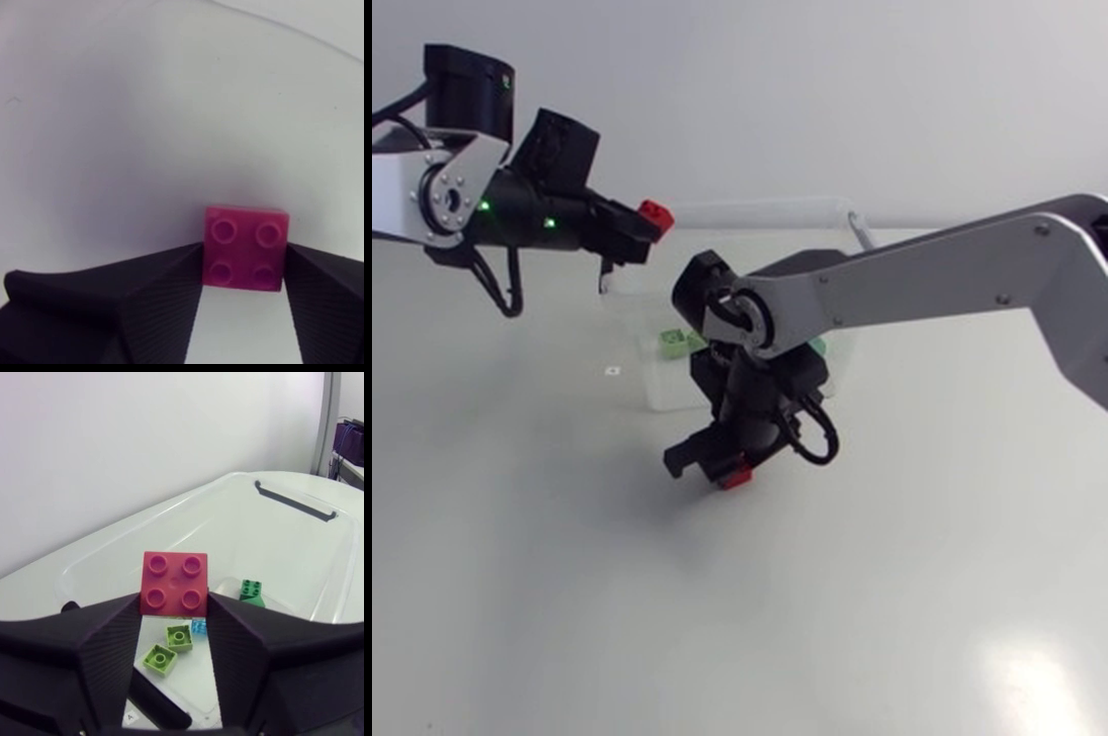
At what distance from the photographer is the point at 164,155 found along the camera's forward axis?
0.409 ft

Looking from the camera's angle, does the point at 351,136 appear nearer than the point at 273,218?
Yes

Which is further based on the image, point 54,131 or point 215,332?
point 54,131

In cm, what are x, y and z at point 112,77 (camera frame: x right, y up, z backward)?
(-4.0, 5.5, -13.4)

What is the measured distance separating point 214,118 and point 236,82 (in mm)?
20

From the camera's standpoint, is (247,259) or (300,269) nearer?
(300,269)

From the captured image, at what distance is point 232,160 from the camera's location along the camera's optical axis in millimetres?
116

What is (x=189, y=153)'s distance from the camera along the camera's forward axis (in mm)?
121

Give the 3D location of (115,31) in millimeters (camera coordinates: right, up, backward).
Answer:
(-44, 86, -136)

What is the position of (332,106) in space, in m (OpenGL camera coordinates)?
(0.067, 0.035, -0.104)

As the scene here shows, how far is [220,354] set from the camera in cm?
11.6

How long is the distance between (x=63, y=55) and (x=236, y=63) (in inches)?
4.38

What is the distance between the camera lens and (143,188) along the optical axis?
12.7 centimetres

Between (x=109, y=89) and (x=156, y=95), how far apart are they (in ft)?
0.09

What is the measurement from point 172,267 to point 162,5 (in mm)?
135

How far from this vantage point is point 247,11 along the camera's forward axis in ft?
0.38

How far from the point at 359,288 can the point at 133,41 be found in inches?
5.91

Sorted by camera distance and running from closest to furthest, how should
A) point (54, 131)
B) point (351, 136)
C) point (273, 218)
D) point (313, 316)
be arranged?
1. point (313, 316)
2. point (351, 136)
3. point (273, 218)
4. point (54, 131)

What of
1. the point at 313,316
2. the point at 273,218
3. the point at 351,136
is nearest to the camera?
the point at 313,316

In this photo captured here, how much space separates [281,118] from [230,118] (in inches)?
0.90

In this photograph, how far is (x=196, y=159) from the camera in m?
0.12

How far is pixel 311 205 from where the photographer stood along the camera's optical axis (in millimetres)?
106

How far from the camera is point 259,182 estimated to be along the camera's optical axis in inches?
4.43
